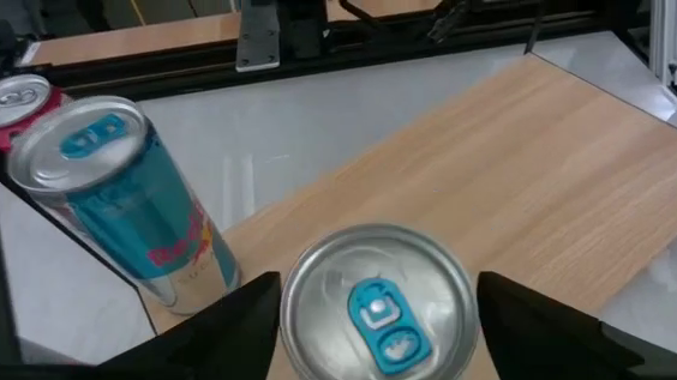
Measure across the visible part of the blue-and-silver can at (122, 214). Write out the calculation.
Physical size ≈ 5.0 cm
Edges: (94, 246), (173, 159)
Size in the image = √((173 - 94)² + (246 - 159)²) = 118 px
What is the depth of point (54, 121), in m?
0.154
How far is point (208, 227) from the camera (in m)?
0.205
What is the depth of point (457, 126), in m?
0.328
